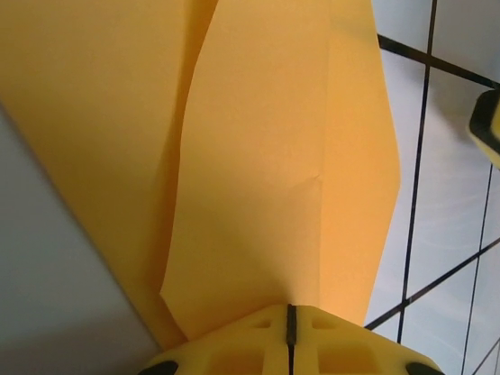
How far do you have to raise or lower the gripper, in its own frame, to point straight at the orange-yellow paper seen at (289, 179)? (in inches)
1.4 inches up

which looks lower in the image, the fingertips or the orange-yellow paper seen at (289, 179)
the fingertips

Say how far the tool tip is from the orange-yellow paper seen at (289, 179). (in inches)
about 1.5 inches

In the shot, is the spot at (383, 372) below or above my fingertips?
below

